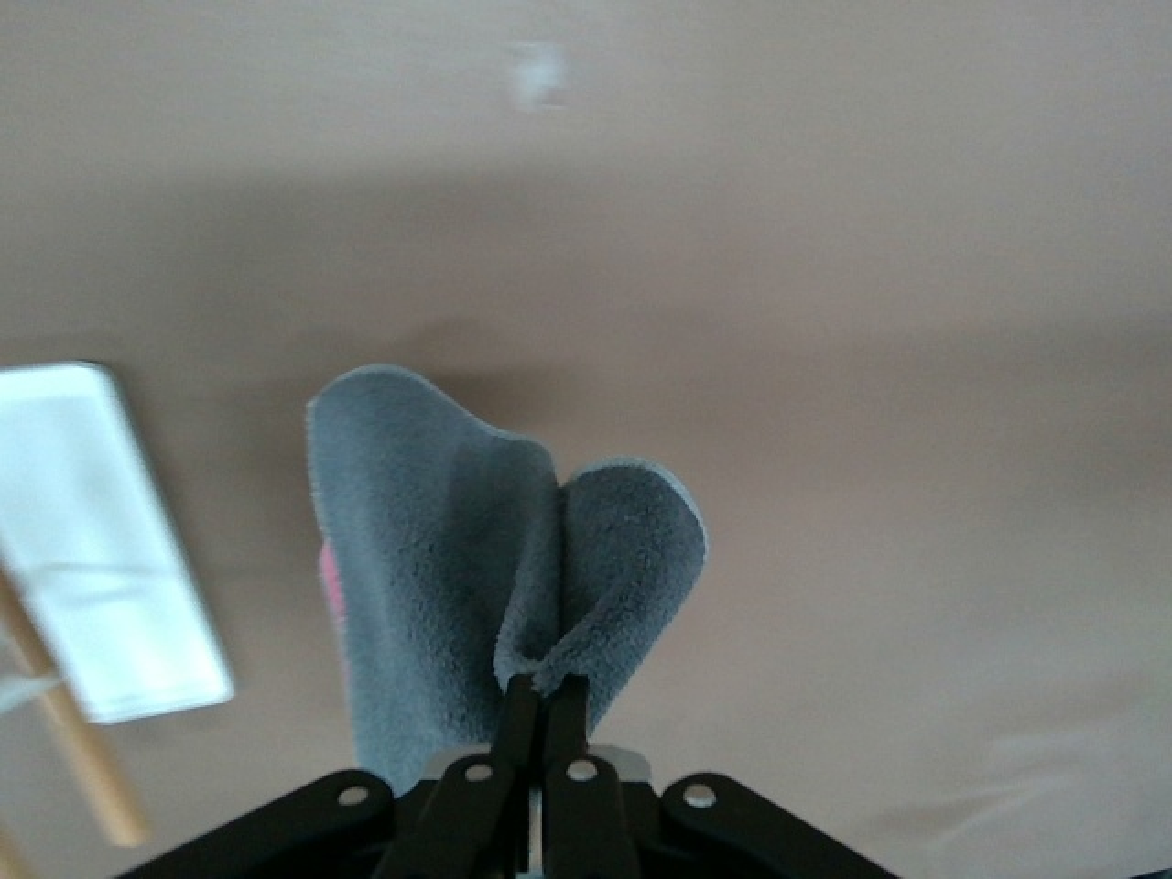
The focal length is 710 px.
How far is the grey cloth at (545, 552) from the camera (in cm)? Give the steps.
Physical size ≈ 9.7 cm
Opposite edges: (341, 586), (703, 526)
Size in the image = √((703 - 341)² + (586 - 526)²) = 367 px
Distance from the camera = focal length · physical size / size in the image = 710 · 9.7 / 367 = 18.8 cm
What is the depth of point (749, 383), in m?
0.456
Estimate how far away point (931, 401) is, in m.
0.494
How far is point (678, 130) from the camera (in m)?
0.377
